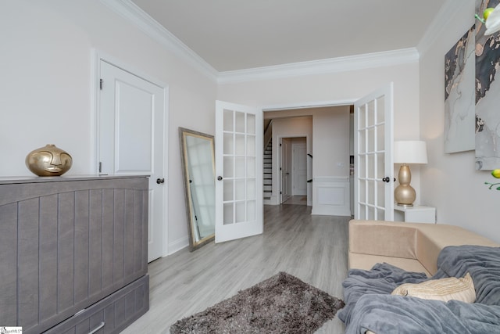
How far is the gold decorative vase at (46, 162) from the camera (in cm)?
128.4
